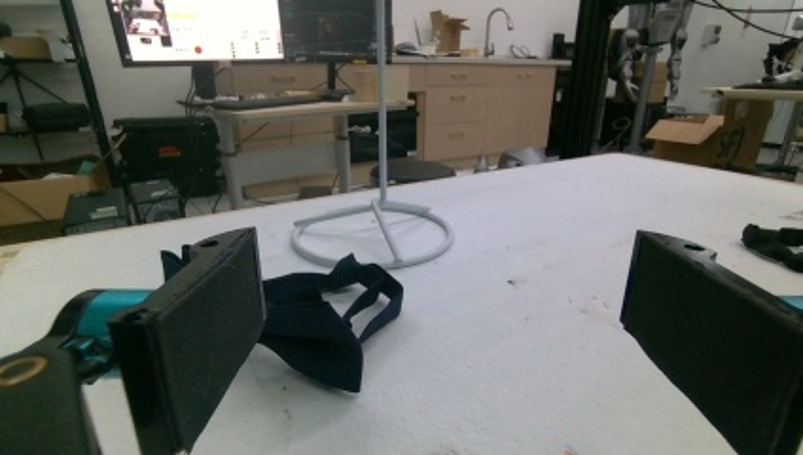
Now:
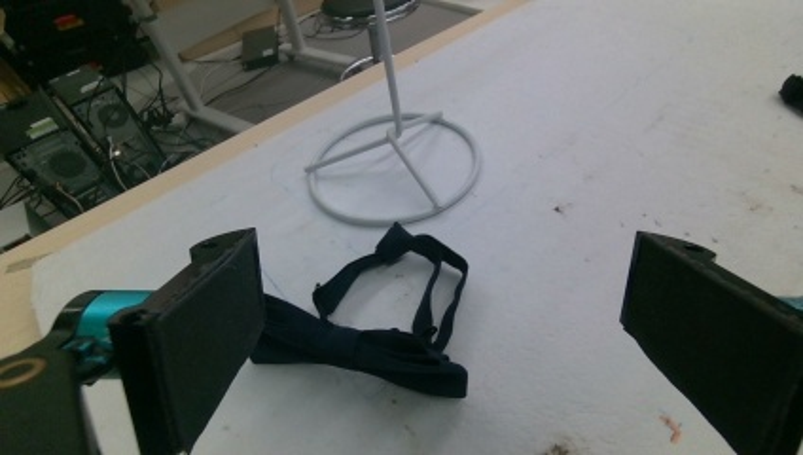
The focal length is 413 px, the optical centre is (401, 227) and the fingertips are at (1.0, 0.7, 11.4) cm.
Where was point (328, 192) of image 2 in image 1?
[307, 241]
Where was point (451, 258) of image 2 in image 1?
[388, 283]
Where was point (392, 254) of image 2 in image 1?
[339, 282]
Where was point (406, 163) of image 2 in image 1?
[385, 235]
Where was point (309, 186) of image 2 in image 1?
[292, 235]
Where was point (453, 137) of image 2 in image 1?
[434, 227]
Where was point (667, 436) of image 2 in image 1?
out of view
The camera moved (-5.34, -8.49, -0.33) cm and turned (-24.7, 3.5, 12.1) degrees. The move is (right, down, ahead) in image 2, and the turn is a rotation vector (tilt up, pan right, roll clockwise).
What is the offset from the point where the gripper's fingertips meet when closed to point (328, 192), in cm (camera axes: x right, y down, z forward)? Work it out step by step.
In image 1: (307, 241)
Lens distortion: small
Corrected for the turn = (307, 241) rotated by (24.7, -3.5, -12.1) degrees = (257, 79)
Parallax in y = 79 - 192 = -113 px
Pixels from centre = 79 - 227 = -148 px
Depth = (focal length * move down - pixels from centre * move ahead) / parallax = (413 * (-8.49) - (-148) * (-0.33)) / (-113) = (-3506.37 - 48.84) / (-113) = -3555.21 / (-113) = 31.5 cm
Right of the camera = (x - centre x) * depth / focal length = (328 - 401) * 31.5 / 413 = -5.6 cm
Down from the camera = (y - centre y) * depth / focal length = (192 - 227) * 31.5 / 413 = -2.7 cm
Offset = (right, down, depth) - fingertips = (-5.6, -2.7, 31.5) - (1.0, 0.7, 11.4) = (-6.6, -3.4, 20.1) cm
Is that point where the fingertips would close? no
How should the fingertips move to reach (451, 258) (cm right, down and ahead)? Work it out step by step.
In image 1: (388, 283)
Lens distortion: small
Corrected for the turn = (388, 283) rotated by (24.7, -3.5, -12.1) degrees = (355, 107)
Parallax in y = 107 - 258 = -151 px
Pixels from centre = 107 - 227 = -120 px
Depth = (focal length * move down - pixels from centre * move ahead) / parallax = (413 * (-8.49) - (-120) * (-0.33)) / (-151) = (-3506.37 - 39.6) / (-151) = -3545.97 / (-151) = 23.5 cm
Right of the camera = (x - centre x) * depth / focal length = (451 - 401) * 23.5 / 413 = 2.8 cm
Down from the camera = (y - centre y) * depth / focal length = (258 - 227) * 23.5 / 413 = 1.8 cm
Offset = (right, down, depth) - fingertips = (2.8, 1.8, 23.5) - (1.0, 0.7, 11.4) = (1.8, 1.1, 12.1) cm
Is that point where the fingertips would close? no
